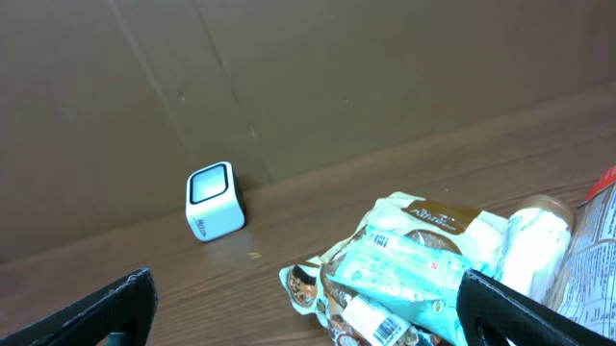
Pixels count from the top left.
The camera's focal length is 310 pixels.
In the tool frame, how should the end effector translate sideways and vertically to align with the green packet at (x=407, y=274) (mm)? Right: 89 mm and down: 126 mm
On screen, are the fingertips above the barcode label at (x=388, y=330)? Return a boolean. True
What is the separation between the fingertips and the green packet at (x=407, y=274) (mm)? 209 mm
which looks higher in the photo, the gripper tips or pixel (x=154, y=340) The gripper tips
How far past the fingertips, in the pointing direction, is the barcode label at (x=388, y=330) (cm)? 11 cm
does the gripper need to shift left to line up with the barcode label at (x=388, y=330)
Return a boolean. False
